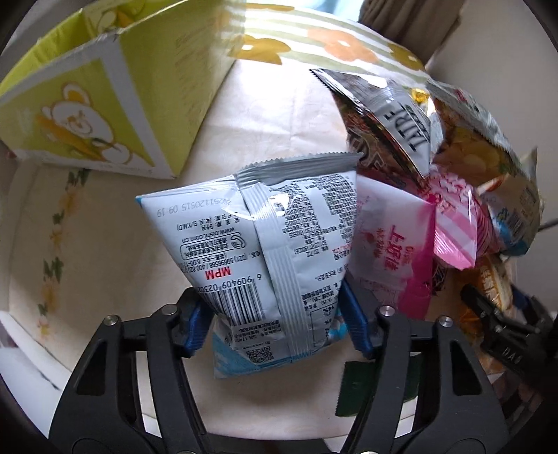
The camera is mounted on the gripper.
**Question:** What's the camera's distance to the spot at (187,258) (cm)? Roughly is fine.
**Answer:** approx. 8cm

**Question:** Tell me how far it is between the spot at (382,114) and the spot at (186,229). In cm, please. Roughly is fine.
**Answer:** approx. 13cm

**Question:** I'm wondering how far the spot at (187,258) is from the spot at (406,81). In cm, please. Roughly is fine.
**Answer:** approx. 90cm

